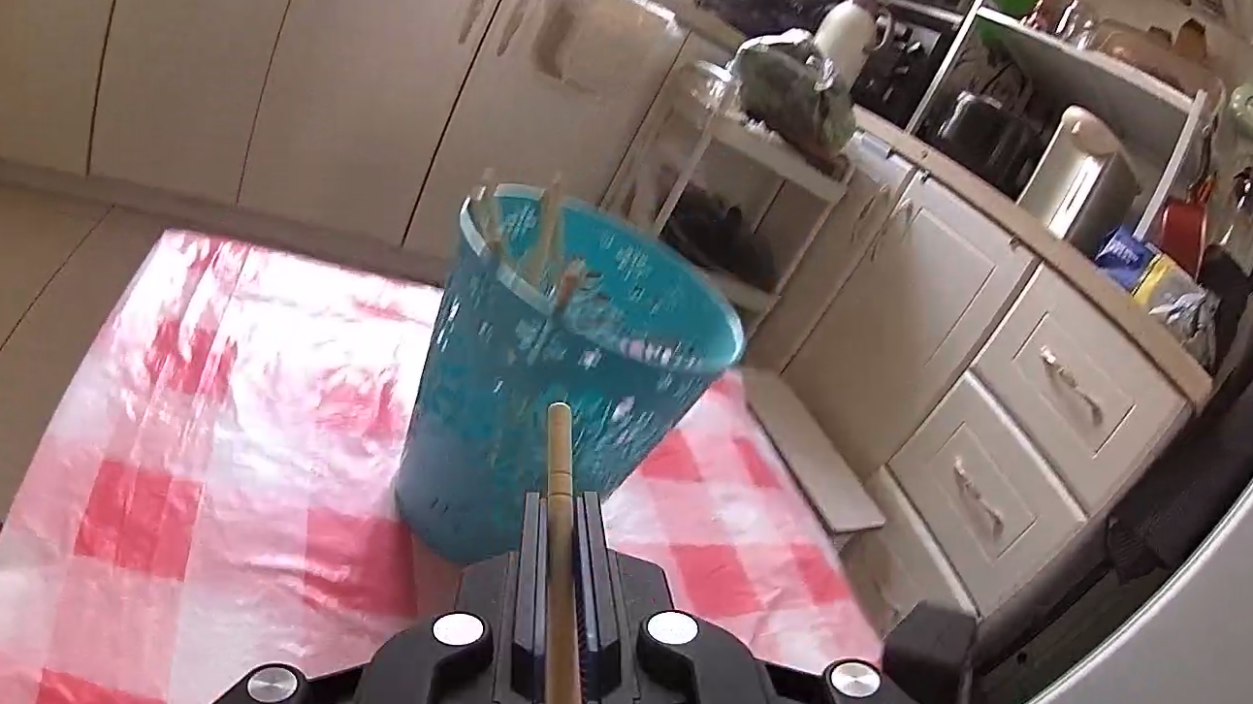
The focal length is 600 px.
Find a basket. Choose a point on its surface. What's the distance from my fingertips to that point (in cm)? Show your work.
Where the fingertips would meet: at (549, 515), depth ~ 13.1 cm
Basket: at (676, 322), depth ~ 29.1 cm
Ahead = object depth - fingertip depth = 29.1 - 13.1 = 16.0 cm
Right of the fingertips ~ 6.2 cm
Down from the fingertips ~ -5.3 cm
Total distance = sqrt(ahead**2 + right**2 + down**2) = sqrt(16.0**2 + 6.2**2 + (-5.3)**2) = 18.0 cm
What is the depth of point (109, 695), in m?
0.151
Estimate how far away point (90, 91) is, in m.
0.833
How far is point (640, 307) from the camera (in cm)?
30.6
